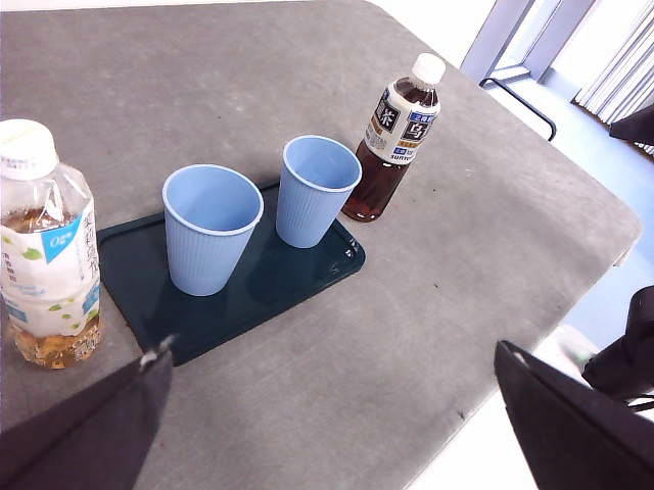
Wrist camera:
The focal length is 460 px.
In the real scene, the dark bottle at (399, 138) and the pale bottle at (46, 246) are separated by 14.0 inches, point to point.
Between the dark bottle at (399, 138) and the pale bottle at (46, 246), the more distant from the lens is the dark bottle.
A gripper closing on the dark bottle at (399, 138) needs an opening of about 2.5 inches.
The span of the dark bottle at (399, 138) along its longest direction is 8.7 inches.
